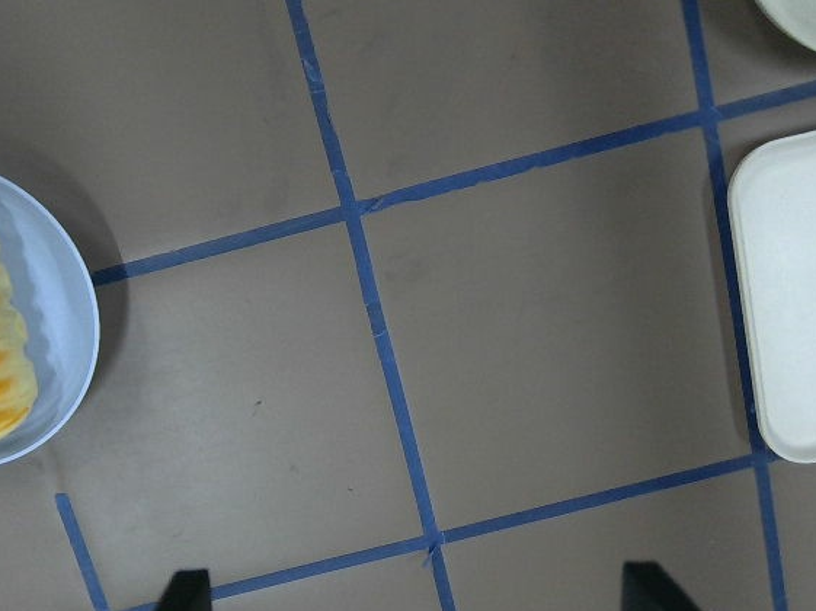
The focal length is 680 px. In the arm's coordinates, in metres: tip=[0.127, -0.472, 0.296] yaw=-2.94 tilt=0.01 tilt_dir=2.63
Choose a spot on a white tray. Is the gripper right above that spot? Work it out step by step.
White tray: pixel (777, 185)
Going straight down, the gripper lands at: (376, 368)
Error right in the picture ~ 0.267 m
Error up in the picture ~ 0.117 m
Picture right, in the arm's axes = (cos(yaw), sin(yaw)) = (cos(-2.94), sin(-2.94)) = (-0.980, -0.200)
Picture up, in the arm's axes = (-sin(yaw), cos(yaw)) = (0.200, -0.980)
Move = error right * picture right + error up * picture up = 0.267 * (-0.980, -0.200) + 0.117 * (0.200, -0.980) = (-0.238, -0.168) m
Goal = tip + move = (0.127, -0.472) + (-0.238, -0.168) = (-0.111, -0.640) m
Length of the move = sqrt((-0.238)**2 + (-0.168)**2) = 0.291 m
Lined up (within 0.02 m)? 0.291 >= 0.02, so no
